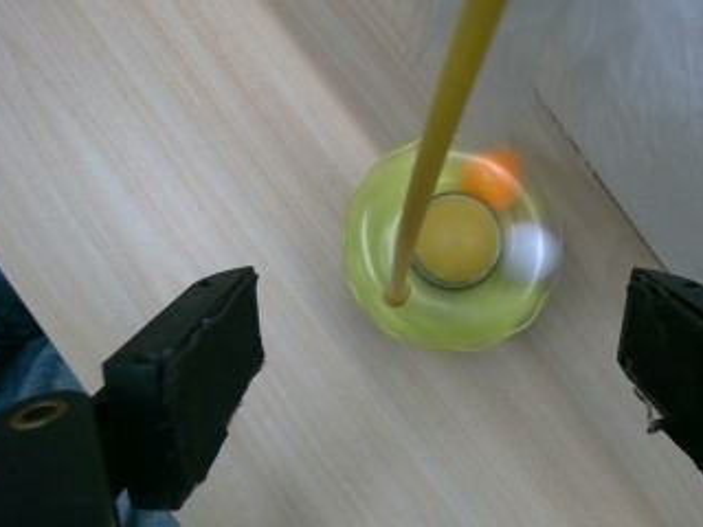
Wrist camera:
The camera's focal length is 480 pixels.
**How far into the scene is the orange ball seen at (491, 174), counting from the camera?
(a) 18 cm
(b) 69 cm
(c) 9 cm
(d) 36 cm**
(a)

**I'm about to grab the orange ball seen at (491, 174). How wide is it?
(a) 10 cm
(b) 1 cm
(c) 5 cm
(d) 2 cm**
(d)

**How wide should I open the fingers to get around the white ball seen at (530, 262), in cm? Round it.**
2 cm.

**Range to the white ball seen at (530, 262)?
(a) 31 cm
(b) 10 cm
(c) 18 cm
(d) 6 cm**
(c)

